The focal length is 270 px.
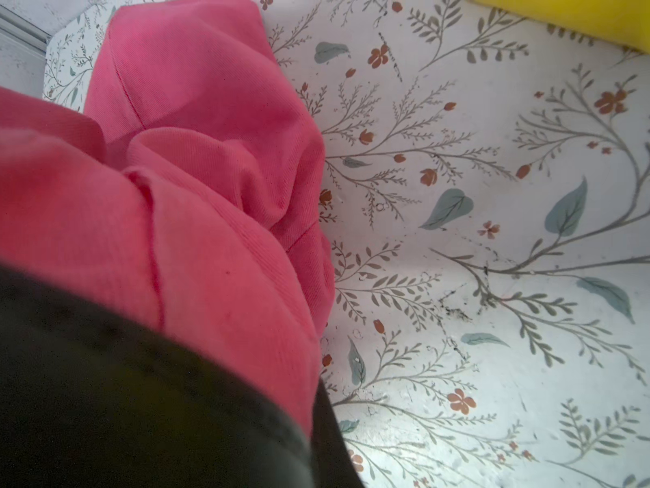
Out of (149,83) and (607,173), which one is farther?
(149,83)

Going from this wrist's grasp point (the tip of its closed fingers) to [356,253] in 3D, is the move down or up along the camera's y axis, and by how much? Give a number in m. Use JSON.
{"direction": "up", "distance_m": 0.042}

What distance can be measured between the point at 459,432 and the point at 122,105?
351 millimetres

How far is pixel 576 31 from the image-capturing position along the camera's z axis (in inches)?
6.83

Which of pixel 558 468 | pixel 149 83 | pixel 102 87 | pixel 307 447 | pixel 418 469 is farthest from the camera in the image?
pixel 102 87

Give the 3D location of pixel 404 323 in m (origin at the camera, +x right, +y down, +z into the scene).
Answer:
(0.054, 0.052, 0.200)

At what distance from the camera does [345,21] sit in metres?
0.233

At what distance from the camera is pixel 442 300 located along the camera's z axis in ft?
0.631

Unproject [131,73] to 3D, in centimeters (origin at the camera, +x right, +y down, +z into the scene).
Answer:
(-16.7, -13.7, 21.7)

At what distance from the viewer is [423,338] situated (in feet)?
0.639

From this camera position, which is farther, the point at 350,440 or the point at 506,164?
the point at 350,440

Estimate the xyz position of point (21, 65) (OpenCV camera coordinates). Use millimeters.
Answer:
(-604, -331, 476)

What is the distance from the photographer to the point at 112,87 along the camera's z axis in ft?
0.744

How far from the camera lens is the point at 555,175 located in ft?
0.575

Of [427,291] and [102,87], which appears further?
[102,87]

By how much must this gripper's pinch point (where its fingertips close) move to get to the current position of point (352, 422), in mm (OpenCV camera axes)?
(28, 75, 113)

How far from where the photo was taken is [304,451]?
0.066 m

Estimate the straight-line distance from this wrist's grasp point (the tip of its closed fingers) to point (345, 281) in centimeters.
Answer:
12.6

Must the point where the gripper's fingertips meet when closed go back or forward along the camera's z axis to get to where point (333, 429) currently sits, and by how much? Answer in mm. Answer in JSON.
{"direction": "back", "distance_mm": 25}

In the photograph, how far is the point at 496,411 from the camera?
178mm

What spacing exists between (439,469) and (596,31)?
0.259m

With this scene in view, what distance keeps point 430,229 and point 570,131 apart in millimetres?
91

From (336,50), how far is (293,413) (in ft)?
0.842

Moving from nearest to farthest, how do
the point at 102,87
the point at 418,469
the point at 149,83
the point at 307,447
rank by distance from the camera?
the point at 307,447 < the point at 418,469 < the point at 149,83 < the point at 102,87

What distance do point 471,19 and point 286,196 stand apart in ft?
0.568

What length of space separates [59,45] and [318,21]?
539 millimetres

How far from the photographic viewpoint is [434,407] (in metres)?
0.190
